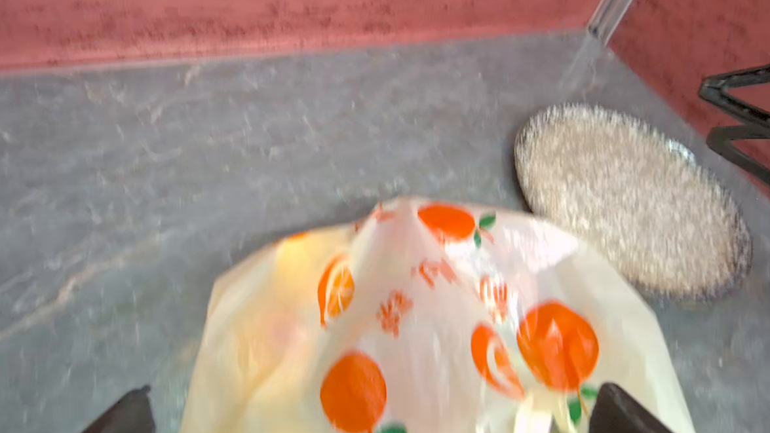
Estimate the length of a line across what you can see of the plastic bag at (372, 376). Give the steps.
True span: about 29.8 cm
Endpoints: (193, 376), (675, 376)
Span in pixels = 675 - 193 = 482 px
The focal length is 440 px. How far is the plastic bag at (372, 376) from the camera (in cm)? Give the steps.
Depth = focal length * true span / span in pixels = 440 * 29.8 / 482 = 27.2 cm
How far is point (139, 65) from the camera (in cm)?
54.1
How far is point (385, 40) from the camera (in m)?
0.668
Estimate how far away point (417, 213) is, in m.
0.340
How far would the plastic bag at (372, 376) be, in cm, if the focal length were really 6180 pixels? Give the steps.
Depth = focal length * true span / span in pixels = 6180 * 29.8 / 482 = 382.1 cm
